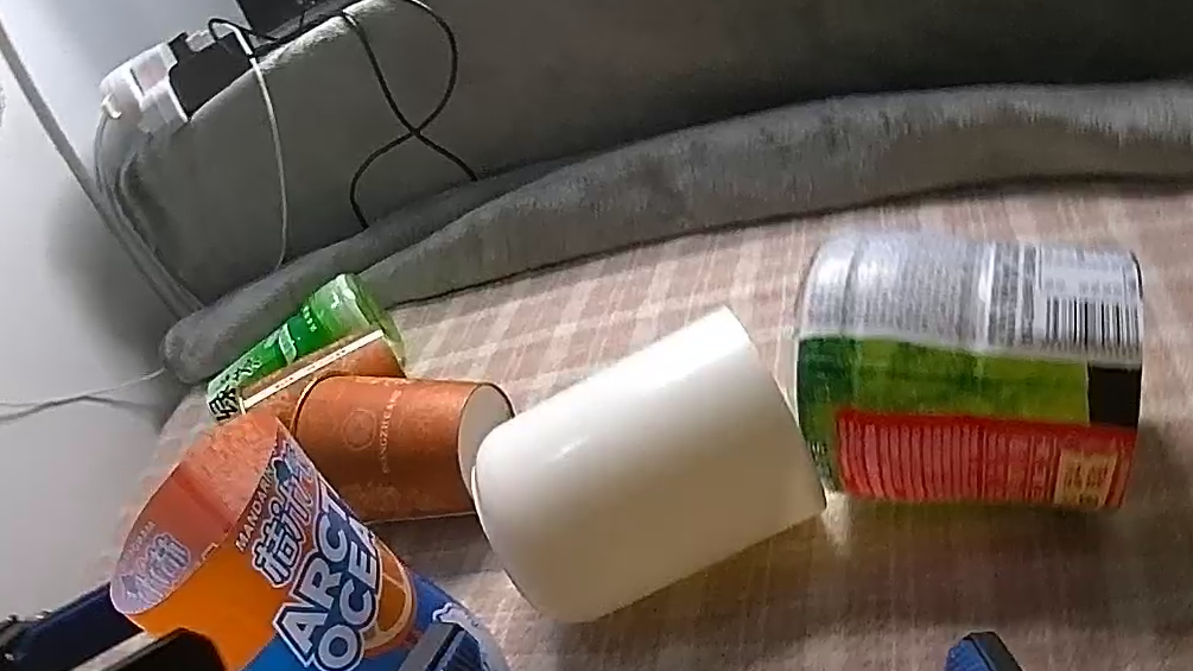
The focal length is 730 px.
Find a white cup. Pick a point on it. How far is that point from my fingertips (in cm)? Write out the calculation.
Where the fingertips would meet: at (711, 648), depth ≈ 12.9 cm
White cup: at (672, 460), depth ≈ 20.0 cm
Ahead = object depth − fingertip depth = 20.0 − 12.9 = 7.1 cm
Right of the fingertips ≈ -1.0 cm
Down from the fingertips ≈ -3.3 cm
Distance = √(ahead² + right² + down²) = √(7.1² + (-1.0)² + (-3.3)²) = 7.9 cm
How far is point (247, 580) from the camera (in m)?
0.126
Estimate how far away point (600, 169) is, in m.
0.385
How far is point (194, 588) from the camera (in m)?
0.119
